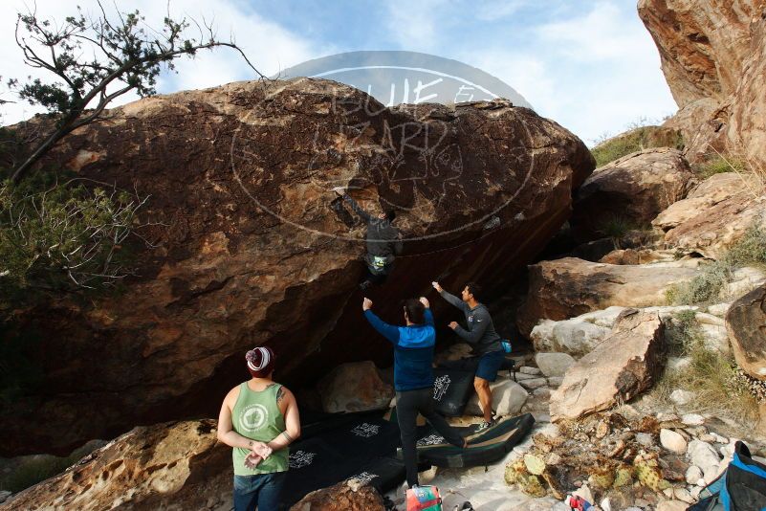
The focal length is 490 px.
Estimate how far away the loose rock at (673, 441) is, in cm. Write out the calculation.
Opposite edges: (659, 442), (687, 442)
Actual span ≈ 19.9 cm
Span in pixels = 687 - 659 = 28 px
Depth = focal length × actual span / span in pixels = 490 × 19.9 / 28 = 348.2 cm
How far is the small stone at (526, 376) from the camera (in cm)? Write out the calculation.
Opposite edges: (514, 379), (542, 377)
Actual span ≈ 32.7 cm
Span in pixels = √((542 - 514)² + (379 - 377)²) = 28 px
Depth = focal length × actual span / span in pixels = 490 × 32.7 / 28 = 572.3 cm
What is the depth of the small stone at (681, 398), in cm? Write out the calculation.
Opposite edges: (669, 397), (693, 397)
Actual span ≈ 20.1 cm
Span in pixels = 693 - 669 = 24 px
Depth = focal length × actual span / span in pixels = 490 × 20.1 / 24 = 410.4 cm
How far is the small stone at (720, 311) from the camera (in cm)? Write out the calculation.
Opposite edges: (707, 308), (729, 308)
Actual span ≈ 21.8 cm
Span in pixels = 729 - 707 = 22 px
Depth = focal length × actual span / span in pixels = 490 × 21.8 / 22 = 485.5 cm
